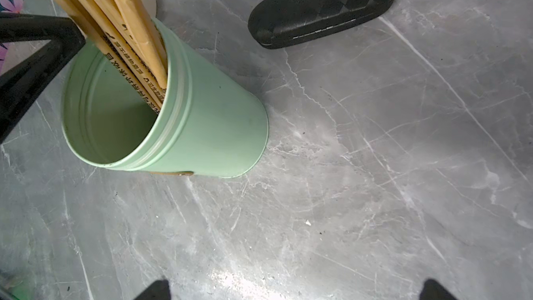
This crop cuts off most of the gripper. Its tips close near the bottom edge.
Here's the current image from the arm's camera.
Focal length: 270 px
How far is the container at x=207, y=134 from the end effector fingertips in cm? 14.6cm
